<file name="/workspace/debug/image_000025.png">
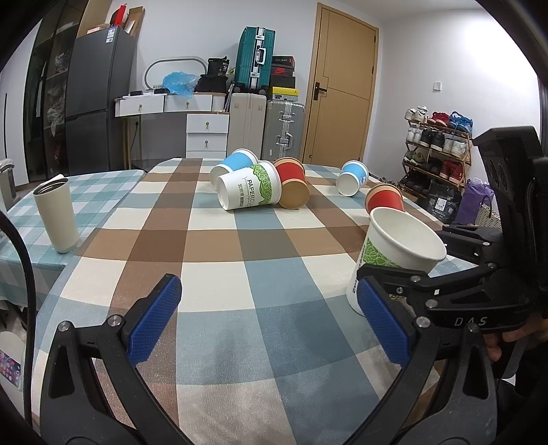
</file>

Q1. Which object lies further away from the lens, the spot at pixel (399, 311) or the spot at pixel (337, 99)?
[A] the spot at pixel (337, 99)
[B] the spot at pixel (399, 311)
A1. [A] the spot at pixel (337, 99)

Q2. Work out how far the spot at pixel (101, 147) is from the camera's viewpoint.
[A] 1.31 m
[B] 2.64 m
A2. [A] 1.31 m

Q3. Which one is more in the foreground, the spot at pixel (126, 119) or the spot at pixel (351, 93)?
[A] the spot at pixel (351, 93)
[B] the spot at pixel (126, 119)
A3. [B] the spot at pixel (126, 119)

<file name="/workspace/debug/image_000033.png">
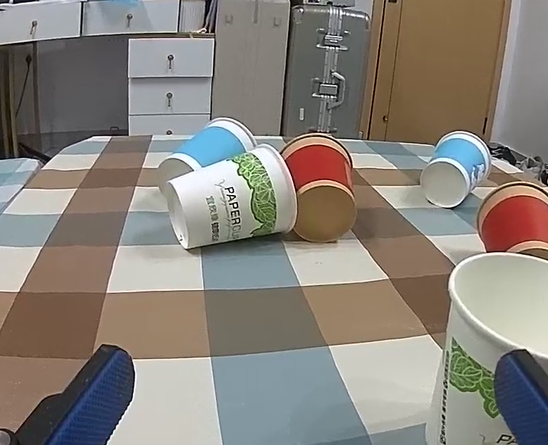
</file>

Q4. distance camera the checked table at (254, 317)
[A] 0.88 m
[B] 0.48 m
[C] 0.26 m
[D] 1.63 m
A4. [C] 0.26 m

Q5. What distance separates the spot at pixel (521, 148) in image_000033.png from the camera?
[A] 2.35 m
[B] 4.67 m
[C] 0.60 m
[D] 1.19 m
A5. [A] 2.35 m

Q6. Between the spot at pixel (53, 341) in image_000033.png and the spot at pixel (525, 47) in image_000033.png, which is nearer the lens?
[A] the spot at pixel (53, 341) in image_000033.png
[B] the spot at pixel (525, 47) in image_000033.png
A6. [A] the spot at pixel (53, 341) in image_000033.png

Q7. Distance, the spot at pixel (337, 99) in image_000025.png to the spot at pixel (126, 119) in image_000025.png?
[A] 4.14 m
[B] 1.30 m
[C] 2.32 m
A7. [C] 2.32 m

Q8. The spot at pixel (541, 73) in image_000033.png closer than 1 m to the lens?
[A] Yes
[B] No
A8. [B] No

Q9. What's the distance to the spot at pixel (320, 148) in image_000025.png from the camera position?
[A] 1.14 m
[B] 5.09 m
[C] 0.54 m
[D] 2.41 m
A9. [D] 2.41 m

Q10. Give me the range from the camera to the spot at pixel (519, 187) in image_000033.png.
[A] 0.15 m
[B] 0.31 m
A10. [B] 0.31 m

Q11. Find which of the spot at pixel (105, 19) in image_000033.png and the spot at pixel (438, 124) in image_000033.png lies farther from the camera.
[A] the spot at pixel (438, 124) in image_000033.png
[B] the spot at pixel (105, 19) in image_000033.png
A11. [A] the spot at pixel (438, 124) in image_000033.png

